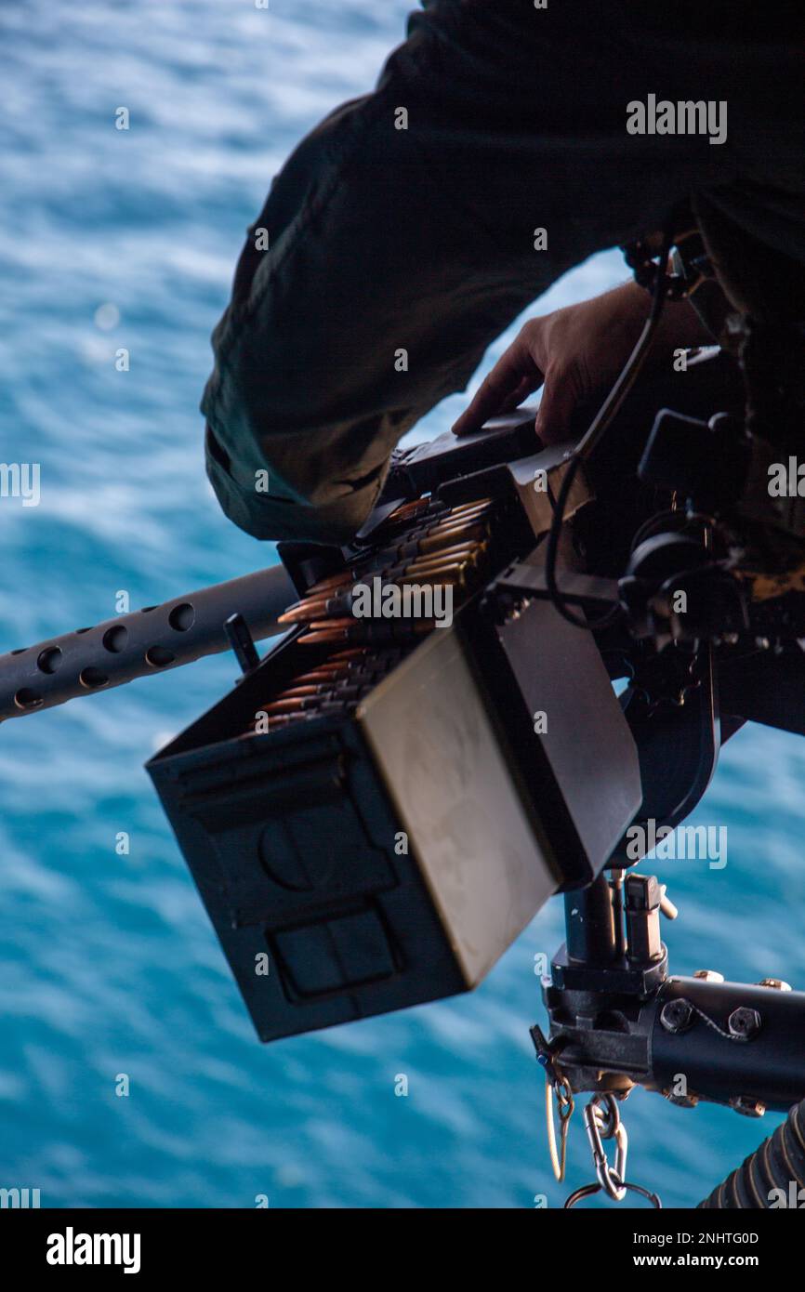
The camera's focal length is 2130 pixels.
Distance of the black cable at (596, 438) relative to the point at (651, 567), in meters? 0.131 m
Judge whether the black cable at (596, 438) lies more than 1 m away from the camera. Yep
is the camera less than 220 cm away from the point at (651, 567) Yep
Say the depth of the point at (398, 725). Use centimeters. 138.8 cm
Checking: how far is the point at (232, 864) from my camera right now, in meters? 1.412 m
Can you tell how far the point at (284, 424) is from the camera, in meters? 1.486 m
